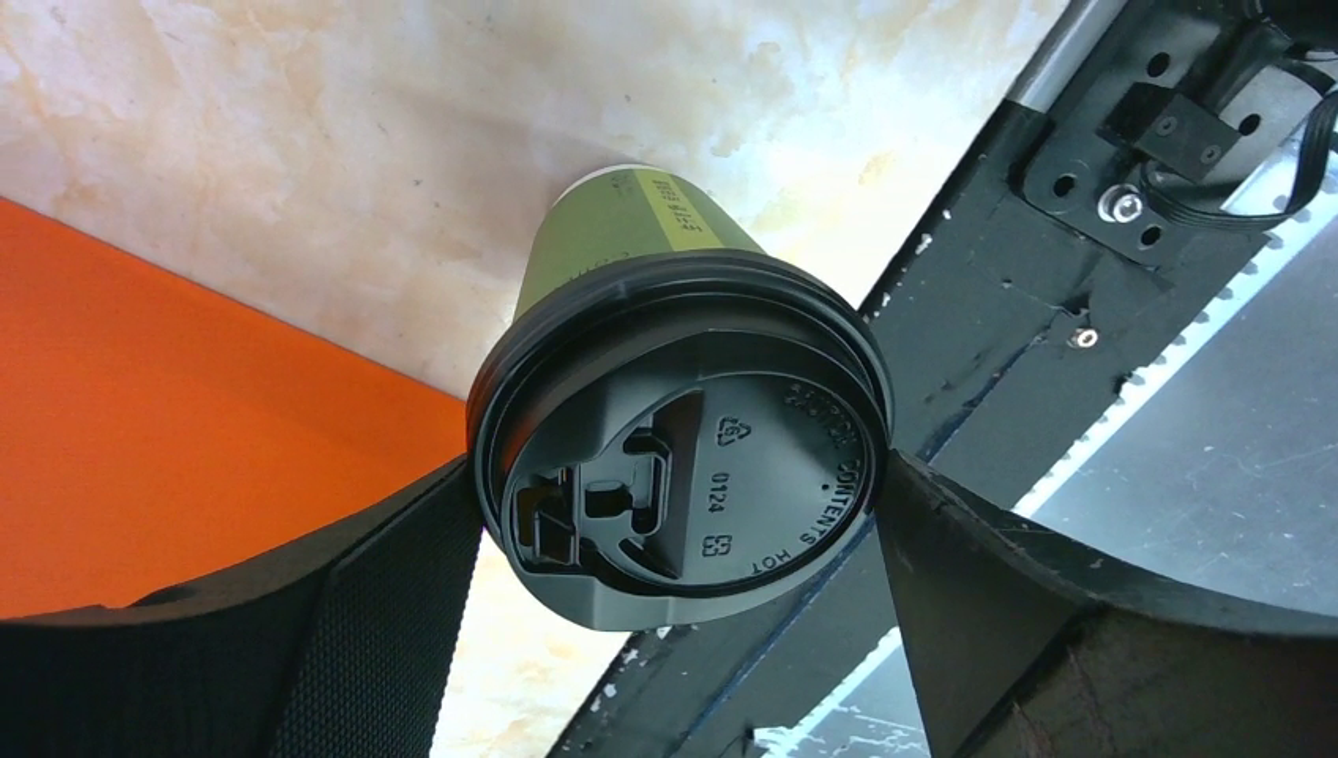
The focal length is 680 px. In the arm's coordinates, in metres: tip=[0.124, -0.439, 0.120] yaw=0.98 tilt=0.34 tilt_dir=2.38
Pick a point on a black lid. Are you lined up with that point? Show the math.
Black lid: pixel (680, 395)
Going straight down, the gripper lands at: (680, 467)
Offset right in the image ~ -0.001 m
Offset up in the image ~ 0.033 m
Image right, in the arm's axes = (cos(yaw), sin(yaw)) = (cos(0.98), sin(0.98)) = (0.557, 0.830)
Image up, in the arm's axes = (-sin(yaw), cos(yaw)) = (-0.830, 0.557)
Move = offset right * image right + offset up * image up = -0.001 * (0.557, 0.830) + 0.033 * (-0.830, 0.557) = (-0.028, 0.018) m
Goal = tip + move = (0.124, -0.439) + (-0.028, 0.018) = (0.096, -0.421) m
Length of the move = sqrt((-0.028)**2 + 0.018**2) = 0.033 m
Lined up (within 0.02 m)? 0.033 >= 0.02, so no
